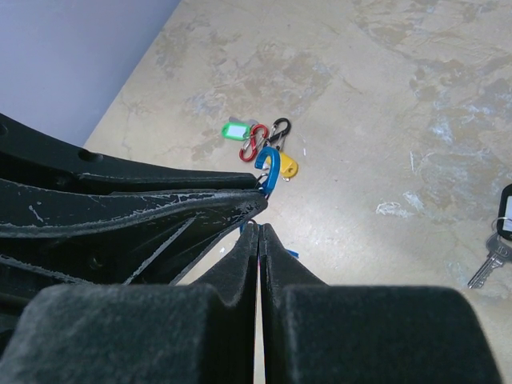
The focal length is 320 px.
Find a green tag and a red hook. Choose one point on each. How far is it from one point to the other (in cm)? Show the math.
Green tag: pixel (235, 131), depth ≈ 41.9 cm
Red hook: pixel (251, 142), depth ≈ 40.0 cm
Gap across the image ≈ 2.8 cm
Depth gap = 41.9 − 40.0 = 1.9 cm
Distance = √(gap across the image² + depth gap²) = √(2.8² + 1.9²) = 3.4 cm
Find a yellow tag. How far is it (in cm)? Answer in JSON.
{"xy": [289, 170], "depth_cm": 36.1}
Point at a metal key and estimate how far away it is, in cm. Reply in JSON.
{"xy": [500, 252], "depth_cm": 24.6}
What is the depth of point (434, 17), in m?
0.33
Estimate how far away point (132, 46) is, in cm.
60.8
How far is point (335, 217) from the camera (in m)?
0.32
